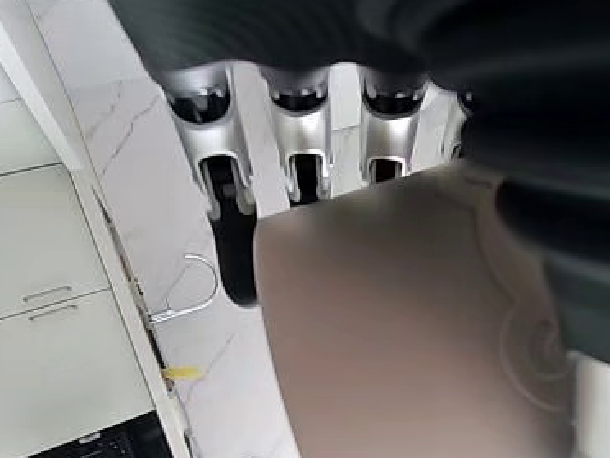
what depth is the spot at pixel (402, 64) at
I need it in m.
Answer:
0.098
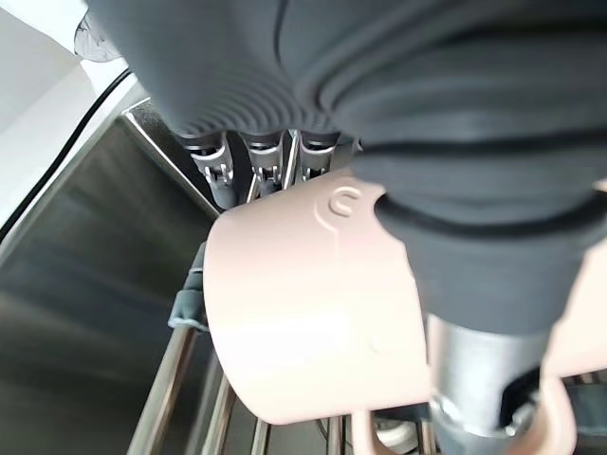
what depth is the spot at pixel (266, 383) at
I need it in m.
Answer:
0.097
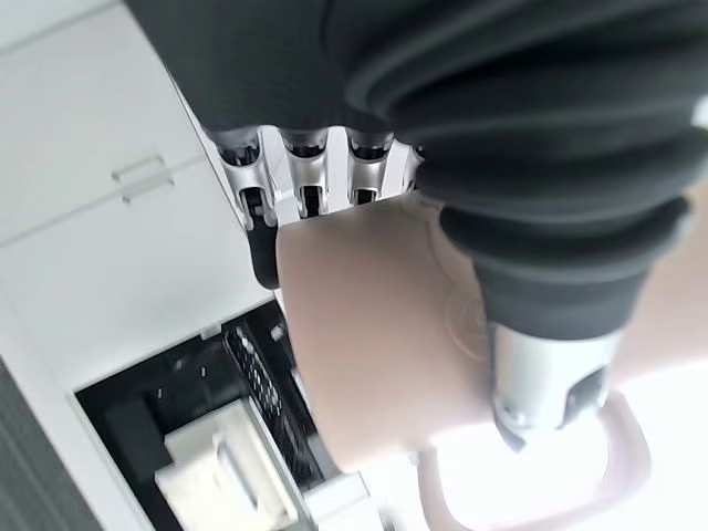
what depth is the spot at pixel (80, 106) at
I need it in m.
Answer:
0.867
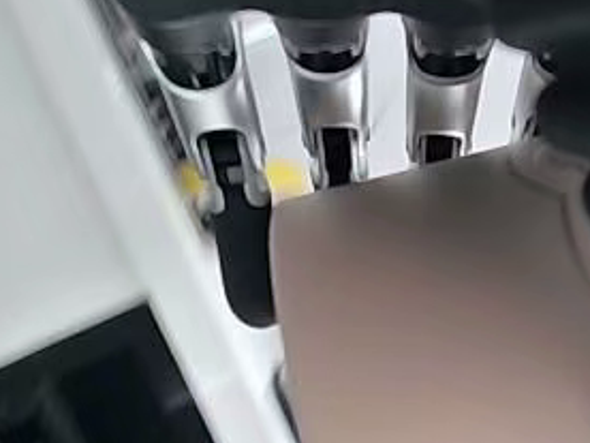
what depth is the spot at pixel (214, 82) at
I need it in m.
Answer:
0.123
